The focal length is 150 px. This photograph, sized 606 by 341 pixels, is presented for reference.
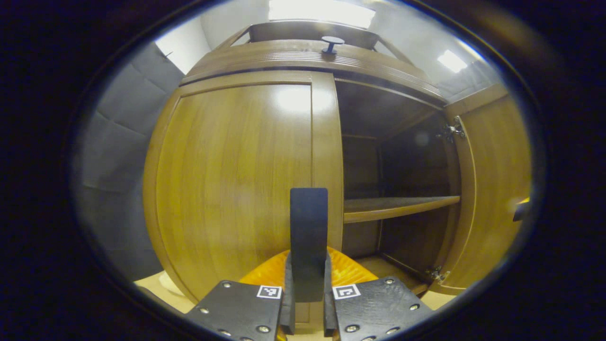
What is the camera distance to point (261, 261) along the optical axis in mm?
139

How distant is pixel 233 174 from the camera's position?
0.15 m

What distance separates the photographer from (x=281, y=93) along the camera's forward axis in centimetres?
17.3

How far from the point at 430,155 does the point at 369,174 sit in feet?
0.88

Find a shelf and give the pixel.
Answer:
(398,206)

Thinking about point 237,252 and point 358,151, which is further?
point 358,151

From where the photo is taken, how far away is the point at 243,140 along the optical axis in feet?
0.52

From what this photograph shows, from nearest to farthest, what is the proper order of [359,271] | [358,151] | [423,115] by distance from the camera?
[359,271] → [423,115] → [358,151]

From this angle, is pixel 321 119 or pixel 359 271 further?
pixel 321 119

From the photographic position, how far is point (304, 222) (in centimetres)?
10.6

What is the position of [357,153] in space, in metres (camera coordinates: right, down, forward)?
(0.200, -0.080, 0.521)

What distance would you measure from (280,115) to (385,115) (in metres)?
0.28

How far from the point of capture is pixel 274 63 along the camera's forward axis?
0.18 meters

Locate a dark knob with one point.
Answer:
(333, 43)

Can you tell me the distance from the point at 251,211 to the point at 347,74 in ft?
0.88

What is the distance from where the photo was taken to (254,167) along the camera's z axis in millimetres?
155

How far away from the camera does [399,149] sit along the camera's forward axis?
404 millimetres

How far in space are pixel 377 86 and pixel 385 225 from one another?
506mm

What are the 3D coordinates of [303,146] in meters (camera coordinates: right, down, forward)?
(0.001, -0.033, 0.164)

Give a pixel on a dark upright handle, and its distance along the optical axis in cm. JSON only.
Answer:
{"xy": [308, 227], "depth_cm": 10.6}
